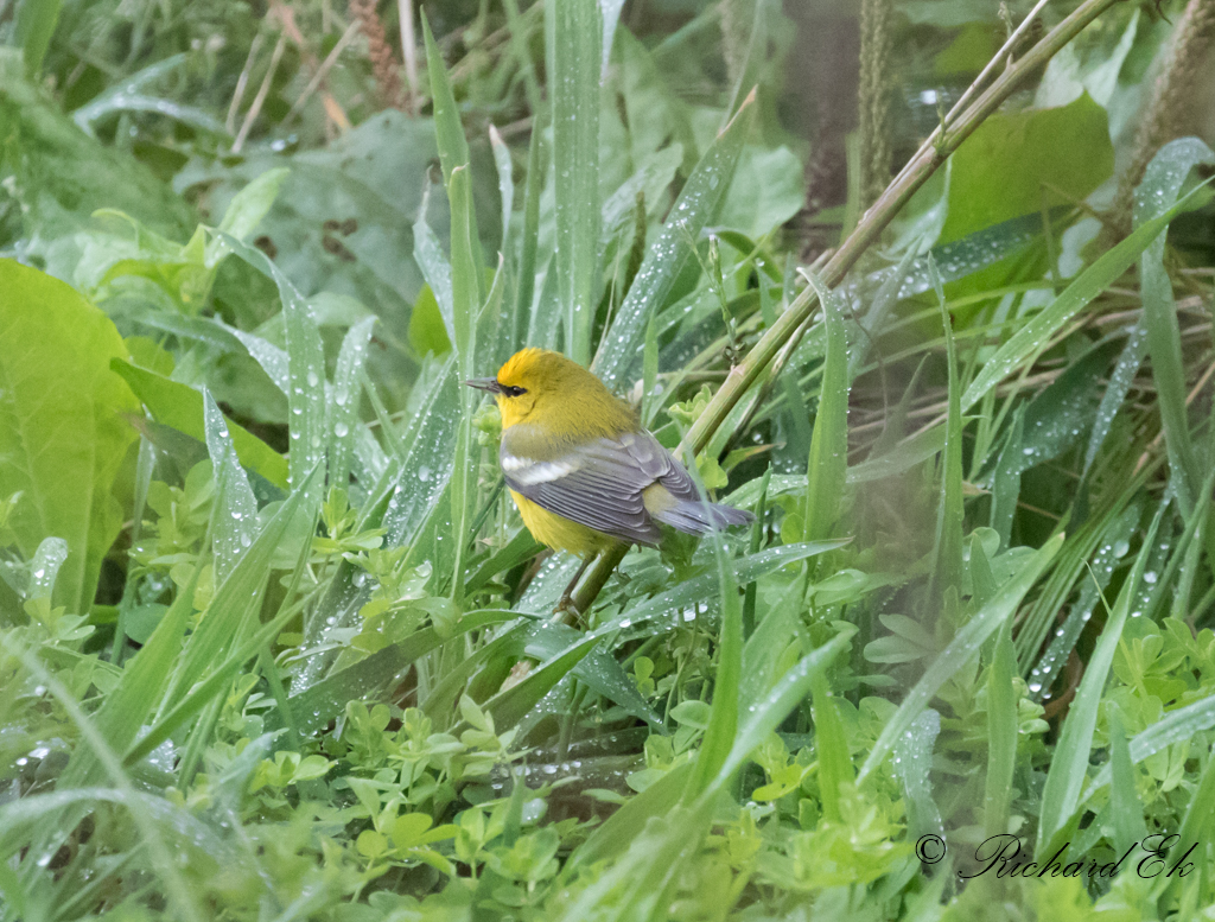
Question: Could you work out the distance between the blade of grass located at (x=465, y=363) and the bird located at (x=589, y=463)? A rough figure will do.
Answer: Roughly 7 cm in a straight line.

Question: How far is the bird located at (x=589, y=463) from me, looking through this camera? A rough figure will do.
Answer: The bird located at (x=589, y=463) sits about 56 cm away.

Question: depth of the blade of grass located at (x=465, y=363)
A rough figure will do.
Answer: Around 53 cm.

